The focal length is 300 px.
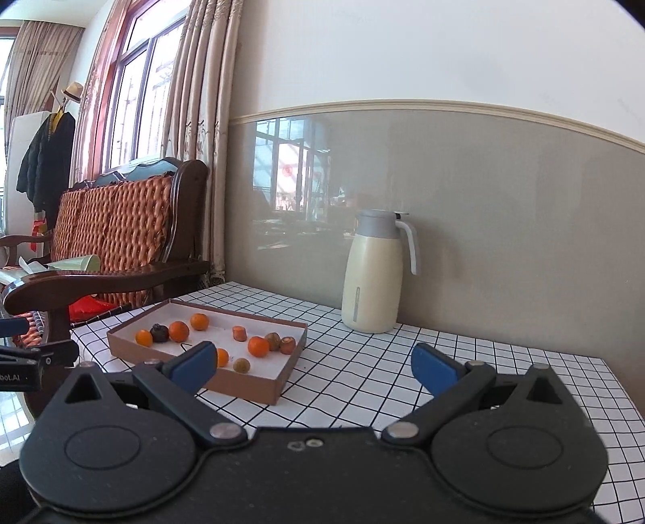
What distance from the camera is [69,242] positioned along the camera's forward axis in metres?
1.304

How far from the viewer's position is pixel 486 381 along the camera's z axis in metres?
0.075

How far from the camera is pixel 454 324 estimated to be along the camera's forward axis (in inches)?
27.09

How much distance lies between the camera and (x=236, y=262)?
39.32 inches

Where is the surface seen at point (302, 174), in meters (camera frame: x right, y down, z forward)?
(-0.038, -0.285, 0.827)

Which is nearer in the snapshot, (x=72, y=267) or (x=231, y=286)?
(x=231, y=286)

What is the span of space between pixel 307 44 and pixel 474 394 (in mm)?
1031

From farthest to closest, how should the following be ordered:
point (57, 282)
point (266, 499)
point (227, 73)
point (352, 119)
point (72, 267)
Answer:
point (72, 267) → point (227, 73) → point (352, 119) → point (57, 282) → point (266, 499)

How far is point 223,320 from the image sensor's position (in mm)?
609

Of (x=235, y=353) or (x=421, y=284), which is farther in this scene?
(x=421, y=284)

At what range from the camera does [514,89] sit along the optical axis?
1.685 ft

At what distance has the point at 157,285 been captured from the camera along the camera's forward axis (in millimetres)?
840

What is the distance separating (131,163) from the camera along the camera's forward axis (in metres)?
1.414

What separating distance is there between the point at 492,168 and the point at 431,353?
2.155 ft

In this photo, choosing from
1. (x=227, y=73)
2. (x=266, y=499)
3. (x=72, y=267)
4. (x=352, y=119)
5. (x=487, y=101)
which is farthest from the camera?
(x=72, y=267)

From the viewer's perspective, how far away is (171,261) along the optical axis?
34.19 inches

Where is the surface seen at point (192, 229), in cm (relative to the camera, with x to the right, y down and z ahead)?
(-40.7, -14.9, 92.9)

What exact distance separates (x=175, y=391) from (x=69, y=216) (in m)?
2.023

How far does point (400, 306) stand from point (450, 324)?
0.456 feet

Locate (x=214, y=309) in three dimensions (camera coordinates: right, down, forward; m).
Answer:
(-0.215, 0.073, 0.612)

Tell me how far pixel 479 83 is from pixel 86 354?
3.460 ft

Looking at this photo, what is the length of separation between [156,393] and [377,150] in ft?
2.493
